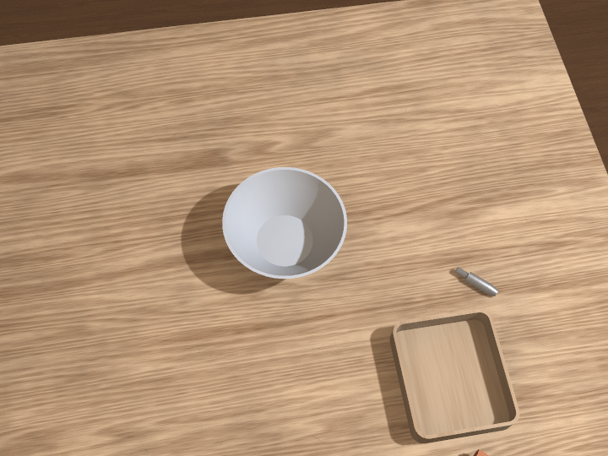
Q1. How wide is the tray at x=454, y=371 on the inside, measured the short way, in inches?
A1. 3.0

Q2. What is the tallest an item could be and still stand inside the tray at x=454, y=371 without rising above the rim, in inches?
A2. 0.7

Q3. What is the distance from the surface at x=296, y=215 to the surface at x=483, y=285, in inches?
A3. 6.6

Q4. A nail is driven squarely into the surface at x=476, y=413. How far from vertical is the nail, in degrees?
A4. 0

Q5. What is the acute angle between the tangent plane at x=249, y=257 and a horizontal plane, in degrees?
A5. 57

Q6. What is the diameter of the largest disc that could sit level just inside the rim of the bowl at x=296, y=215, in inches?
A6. 3.8

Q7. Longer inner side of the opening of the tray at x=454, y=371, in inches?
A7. 3.4

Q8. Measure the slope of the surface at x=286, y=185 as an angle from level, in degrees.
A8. 58

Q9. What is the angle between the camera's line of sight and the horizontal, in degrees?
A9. 64

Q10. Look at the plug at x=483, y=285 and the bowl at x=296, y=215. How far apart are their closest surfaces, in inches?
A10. 4.0

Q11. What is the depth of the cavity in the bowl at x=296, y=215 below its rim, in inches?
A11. 1.5

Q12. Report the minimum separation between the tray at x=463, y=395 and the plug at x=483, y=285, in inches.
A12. 0.9

